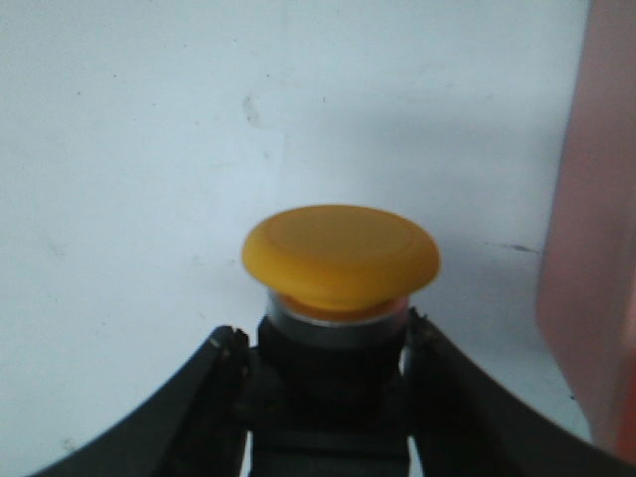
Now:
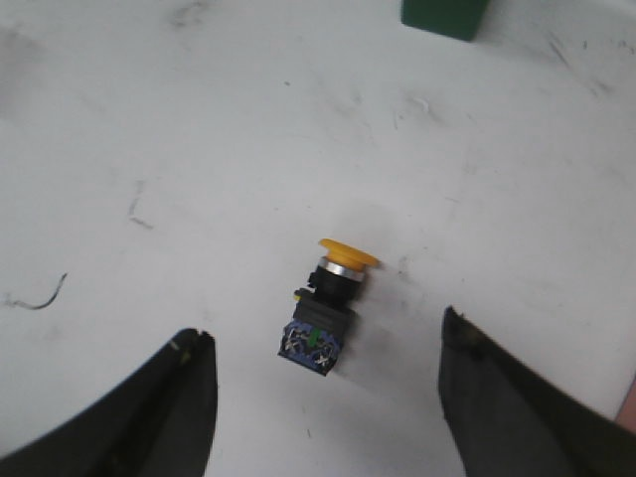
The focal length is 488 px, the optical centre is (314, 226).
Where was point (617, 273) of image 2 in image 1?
[518, 17]
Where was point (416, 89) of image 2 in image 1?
out of view
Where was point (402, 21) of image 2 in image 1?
out of view
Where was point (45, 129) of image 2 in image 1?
out of view
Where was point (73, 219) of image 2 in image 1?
out of view
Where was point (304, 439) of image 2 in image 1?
hidden
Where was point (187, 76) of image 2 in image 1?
out of view
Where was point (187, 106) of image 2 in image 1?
out of view
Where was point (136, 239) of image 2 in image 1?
out of view
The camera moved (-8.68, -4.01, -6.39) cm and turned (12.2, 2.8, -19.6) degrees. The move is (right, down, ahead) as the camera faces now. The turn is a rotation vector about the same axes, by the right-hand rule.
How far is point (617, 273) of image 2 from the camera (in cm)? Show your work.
Same point in image 1: (518, 17)
Lens distortion: small
Without the rotation = (518, 17) rotated by (-12.2, -2.8, 19.6) degrees = (519, 202)
Shift in x = 519 - 617 = -98 px
Pixels from centre = 519 - 314 = 205 px
Depth = (focal length · move right - pixels from centre · move ahead) / shift = (488 · (-8.68) - 205 · (-6.39)) / (-98) = (-4235.84 - (-1309.95)) / (-98) = -2925.89 / (-98) = 29.9 cm
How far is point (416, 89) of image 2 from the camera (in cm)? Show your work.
Same point in image 1: out of view, so can't triangulate
Depth by eye ≈ 32.4 cm
